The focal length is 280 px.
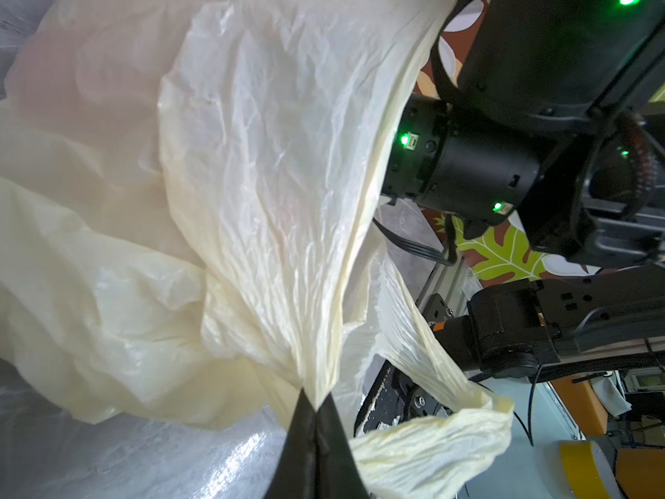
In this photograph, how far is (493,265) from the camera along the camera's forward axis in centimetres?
62.3

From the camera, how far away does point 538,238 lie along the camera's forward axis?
0.165 m

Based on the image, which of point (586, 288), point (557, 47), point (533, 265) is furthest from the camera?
point (533, 265)

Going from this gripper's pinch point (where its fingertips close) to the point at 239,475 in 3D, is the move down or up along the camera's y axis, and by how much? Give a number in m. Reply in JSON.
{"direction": "down", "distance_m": 0.101}

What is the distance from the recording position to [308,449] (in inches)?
2.65

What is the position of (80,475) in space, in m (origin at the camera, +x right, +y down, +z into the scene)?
(-0.138, 0.116, 0.143)

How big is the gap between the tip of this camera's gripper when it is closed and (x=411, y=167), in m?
0.116

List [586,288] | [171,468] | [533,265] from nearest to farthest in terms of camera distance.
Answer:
[171,468] → [586,288] → [533,265]

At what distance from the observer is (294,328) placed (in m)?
0.082

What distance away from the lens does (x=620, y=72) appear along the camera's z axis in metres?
0.111

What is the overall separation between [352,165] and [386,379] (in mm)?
307

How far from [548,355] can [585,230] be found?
0.692 ft

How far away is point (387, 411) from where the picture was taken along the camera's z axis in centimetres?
31.5

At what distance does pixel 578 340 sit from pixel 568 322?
0.020 meters

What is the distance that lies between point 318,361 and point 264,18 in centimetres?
9.3

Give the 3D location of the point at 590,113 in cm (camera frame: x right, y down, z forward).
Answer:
(10.6, -5.3, 12.3)

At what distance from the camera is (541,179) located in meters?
0.162

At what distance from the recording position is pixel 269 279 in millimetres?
80

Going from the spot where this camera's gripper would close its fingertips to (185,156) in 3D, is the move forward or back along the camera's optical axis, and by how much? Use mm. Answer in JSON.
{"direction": "back", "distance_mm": 22}

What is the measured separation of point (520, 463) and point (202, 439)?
506 millimetres

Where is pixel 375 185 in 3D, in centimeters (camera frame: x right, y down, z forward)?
(1.2, -1.7, 8.1)

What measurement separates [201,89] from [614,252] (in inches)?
7.75

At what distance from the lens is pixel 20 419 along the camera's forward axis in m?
0.136

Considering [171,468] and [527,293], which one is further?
[527,293]

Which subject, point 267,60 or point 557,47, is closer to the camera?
point 267,60

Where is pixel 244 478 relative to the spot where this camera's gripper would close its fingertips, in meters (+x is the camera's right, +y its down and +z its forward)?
(-0.057, 0.104, 0.102)

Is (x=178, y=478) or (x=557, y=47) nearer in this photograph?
(x=557, y=47)
